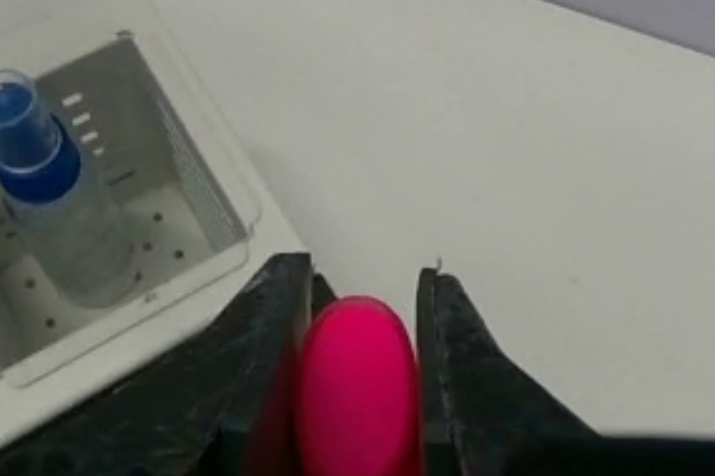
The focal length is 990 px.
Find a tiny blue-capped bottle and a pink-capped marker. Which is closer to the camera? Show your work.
Tiny blue-capped bottle: pixel (79, 234), depth ≈ 29.8 cm
Pink-capped marker: pixel (357, 367), depth ≈ 11.9 cm
Compare the depths: 11.9 < 29.8
Answer: pink-capped marker
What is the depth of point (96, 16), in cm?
28.8
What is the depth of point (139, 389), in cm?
9.6
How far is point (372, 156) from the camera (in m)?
0.421
